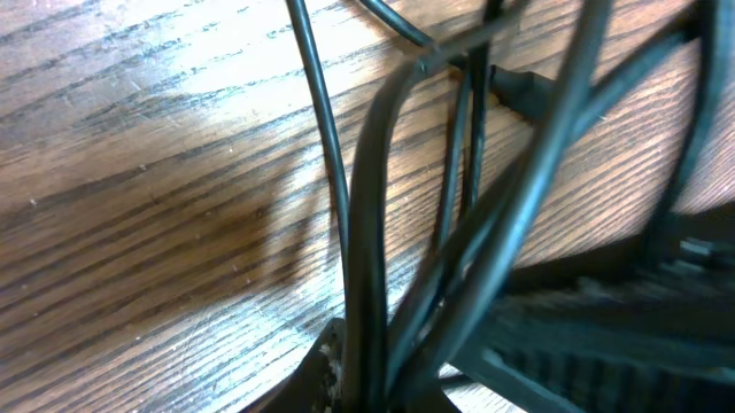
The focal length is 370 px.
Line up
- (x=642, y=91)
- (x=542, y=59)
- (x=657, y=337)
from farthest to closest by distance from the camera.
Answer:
(x=642, y=91), (x=542, y=59), (x=657, y=337)

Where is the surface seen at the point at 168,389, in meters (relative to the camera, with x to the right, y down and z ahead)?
(-0.057, 0.052, 0.105)

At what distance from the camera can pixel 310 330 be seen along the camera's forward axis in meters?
0.119

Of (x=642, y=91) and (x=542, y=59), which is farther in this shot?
(x=642, y=91)

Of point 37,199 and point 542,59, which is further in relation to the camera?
point 542,59

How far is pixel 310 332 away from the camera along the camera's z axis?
11.9 cm

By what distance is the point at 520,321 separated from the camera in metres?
0.081

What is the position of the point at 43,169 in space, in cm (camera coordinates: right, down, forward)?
(-7.6, -0.9, 8.6)

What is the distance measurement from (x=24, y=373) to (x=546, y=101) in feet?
0.548

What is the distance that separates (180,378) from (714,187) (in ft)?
0.844

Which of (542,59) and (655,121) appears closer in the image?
(542,59)

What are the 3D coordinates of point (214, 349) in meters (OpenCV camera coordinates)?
(-0.045, 0.041, 0.108)

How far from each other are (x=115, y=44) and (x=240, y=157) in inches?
1.51

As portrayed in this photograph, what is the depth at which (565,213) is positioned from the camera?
0.154 metres

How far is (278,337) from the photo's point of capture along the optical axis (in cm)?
11.5

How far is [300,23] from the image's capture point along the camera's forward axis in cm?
10.2

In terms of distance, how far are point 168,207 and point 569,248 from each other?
152 mm

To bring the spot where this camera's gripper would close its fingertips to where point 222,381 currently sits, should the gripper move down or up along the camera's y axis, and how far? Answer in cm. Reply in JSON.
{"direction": "down", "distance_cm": 1.8}

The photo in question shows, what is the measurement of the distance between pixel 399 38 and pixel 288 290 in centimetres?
8.5

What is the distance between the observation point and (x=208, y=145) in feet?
0.325

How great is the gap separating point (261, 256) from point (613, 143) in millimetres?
151

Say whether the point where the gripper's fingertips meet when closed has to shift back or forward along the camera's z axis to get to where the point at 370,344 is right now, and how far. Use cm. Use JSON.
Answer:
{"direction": "back", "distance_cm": 2.5}

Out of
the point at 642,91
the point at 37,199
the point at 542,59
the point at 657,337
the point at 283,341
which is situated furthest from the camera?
the point at 642,91

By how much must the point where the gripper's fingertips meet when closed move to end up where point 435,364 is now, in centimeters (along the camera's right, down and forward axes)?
(1.4, -0.2, -2.1)

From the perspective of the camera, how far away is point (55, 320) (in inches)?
3.62

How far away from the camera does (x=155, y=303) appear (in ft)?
0.328

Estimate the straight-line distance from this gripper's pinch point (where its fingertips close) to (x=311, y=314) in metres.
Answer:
0.028
